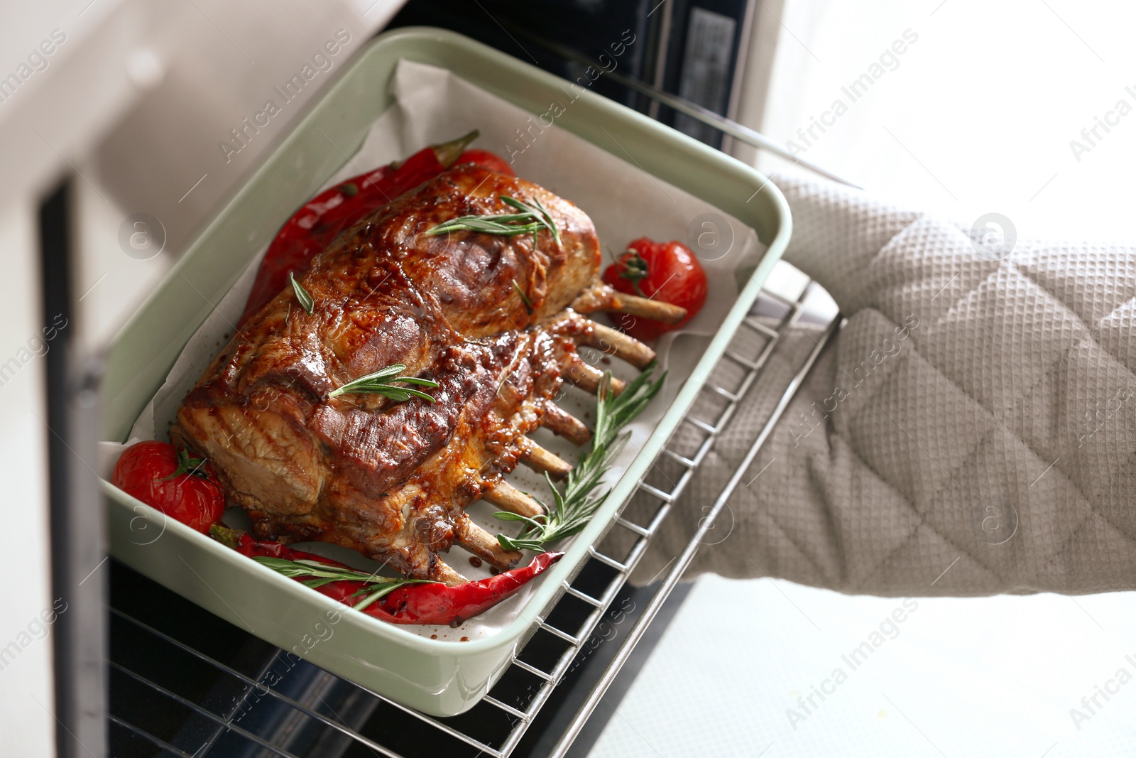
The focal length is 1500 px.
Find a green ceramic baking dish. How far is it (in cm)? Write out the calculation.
Position in the image: (246, 239)
Edge pixels: (234, 619), (564, 85)
Size in the image = √((564 − 234)² + (619 − 85)²) = 628 px
Real size ≈ 27.4 cm
Distance = focal length × real size / size in the image = 1500 × 27.4 / 628 = 65.4 cm
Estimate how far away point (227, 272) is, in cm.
67.9
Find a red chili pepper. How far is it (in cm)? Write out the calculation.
Position in the image: (409, 594)
Edge pixels: (211, 533), (515, 591)
Size in the image = √((515 − 211)² + (591 − 533)²) = 309 px
Real size ≈ 12.9 cm
Distance = focal length × real size / size in the image = 1500 × 12.9 / 309 = 62.6 cm
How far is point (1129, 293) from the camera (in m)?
0.70
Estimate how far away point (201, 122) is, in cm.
68.1
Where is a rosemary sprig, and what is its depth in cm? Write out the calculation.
Position in the image: (586, 469)
Edge pixels: (530, 549), (652, 363)
Size in the image = √((652 − 530)² + (549 − 363)²) = 222 px
Real size ≈ 10.0 cm
Distance = focal length × real size / size in the image = 1500 × 10.0 / 222 = 67.6 cm
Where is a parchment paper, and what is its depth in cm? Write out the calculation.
Position in the image: (551, 170)
Edge pixels: (106, 474), (656, 178)
Size in the image = √((656 − 106)² + (474 − 178)²) = 625 px
Real size ≈ 31.1 cm
Distance = focal length × real size / size in the image = 1500 × 31.1 / 625 = 74.6 cm
